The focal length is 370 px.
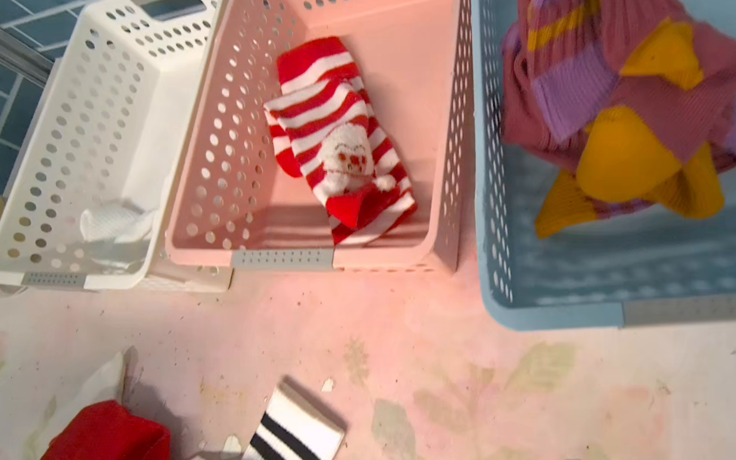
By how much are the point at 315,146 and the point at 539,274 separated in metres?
0.198

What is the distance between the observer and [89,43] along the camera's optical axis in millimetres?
490

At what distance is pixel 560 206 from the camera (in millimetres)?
236

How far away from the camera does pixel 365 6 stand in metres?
0.415

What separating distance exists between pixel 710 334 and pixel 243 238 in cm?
36.8

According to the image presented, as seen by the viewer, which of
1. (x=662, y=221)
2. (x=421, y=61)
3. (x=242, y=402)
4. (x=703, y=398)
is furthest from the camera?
(x=421, y=61)

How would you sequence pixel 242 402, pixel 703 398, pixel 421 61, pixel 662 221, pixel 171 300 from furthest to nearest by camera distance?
pixel 171 300 > pixel 421 61 > pixel 242 402 > pixel 662 221 > pixel 703 398

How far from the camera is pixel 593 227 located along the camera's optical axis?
0.807ft

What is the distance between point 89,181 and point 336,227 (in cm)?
31.4

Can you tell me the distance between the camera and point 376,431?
0.887ft

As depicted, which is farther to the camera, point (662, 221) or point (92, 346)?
point (92, 346)

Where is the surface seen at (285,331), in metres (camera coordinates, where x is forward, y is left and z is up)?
(0.338, 0.071, -0.086)

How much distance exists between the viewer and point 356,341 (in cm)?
30.3

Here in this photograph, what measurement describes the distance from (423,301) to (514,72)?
0.553 feet

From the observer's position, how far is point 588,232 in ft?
0.808

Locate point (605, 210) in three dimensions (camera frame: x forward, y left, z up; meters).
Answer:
(0.229, -0.162, 0.013)

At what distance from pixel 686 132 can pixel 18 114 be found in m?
0.888

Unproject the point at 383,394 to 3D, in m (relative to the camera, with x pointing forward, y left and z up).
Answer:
(0.278, -0.013, -0.120)

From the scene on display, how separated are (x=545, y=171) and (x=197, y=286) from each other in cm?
32.0

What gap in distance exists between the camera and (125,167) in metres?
0.499

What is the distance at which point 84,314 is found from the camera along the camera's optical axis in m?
0.466

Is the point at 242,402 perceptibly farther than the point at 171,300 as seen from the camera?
No

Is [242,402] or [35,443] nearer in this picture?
[242,402]
